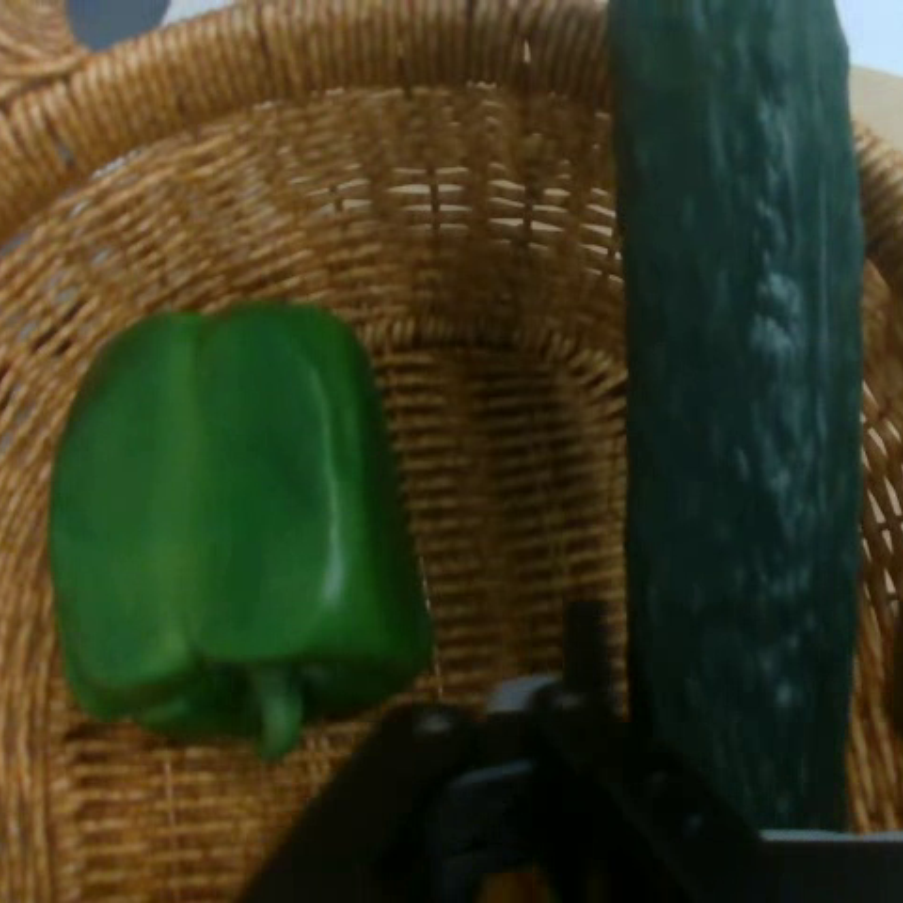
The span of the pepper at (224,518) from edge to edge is 6.7 centimetres.
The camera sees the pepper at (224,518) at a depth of 21.1 centimetres.
